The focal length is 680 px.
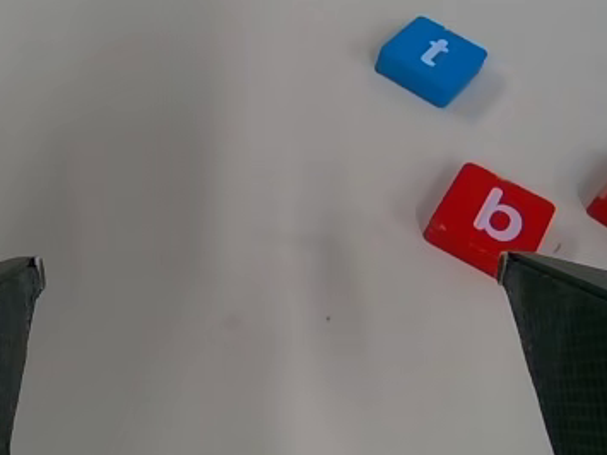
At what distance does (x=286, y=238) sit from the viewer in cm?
21.4

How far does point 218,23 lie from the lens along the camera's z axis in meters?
0.271

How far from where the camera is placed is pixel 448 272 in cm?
21.3

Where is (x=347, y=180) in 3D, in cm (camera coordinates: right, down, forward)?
(1.4, -1.6, 23.0)

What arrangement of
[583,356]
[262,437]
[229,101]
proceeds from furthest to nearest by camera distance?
[229,101], [262,437], [583,356]

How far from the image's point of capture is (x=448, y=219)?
211mm

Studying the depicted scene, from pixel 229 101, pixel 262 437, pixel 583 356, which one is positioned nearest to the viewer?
pixel 583 356

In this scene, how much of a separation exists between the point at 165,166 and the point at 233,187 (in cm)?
2.4

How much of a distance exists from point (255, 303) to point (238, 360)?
19 millimetres

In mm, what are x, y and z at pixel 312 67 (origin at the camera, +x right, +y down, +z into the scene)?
(3, -62, 261)

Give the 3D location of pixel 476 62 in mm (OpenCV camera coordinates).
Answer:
(63, -61, 256)

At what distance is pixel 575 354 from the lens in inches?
3.39

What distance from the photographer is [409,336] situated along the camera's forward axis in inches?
7.84

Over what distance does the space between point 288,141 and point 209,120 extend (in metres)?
0.029

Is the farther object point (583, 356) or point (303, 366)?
point (303, 366)

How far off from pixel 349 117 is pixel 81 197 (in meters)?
0.099

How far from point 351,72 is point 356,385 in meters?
0.127

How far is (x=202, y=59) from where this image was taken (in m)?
0.258

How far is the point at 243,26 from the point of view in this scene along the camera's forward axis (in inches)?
10.69

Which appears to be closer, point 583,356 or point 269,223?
point 583,356

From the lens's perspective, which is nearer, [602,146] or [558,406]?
[558,406]

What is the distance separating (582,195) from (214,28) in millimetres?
150

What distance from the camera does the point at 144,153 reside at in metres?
0.227
